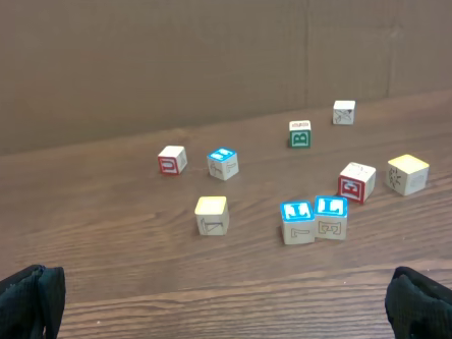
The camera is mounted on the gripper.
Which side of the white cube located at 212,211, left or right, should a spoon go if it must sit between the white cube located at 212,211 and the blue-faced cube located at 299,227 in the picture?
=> right
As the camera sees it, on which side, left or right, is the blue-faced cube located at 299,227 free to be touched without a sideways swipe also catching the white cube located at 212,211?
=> right
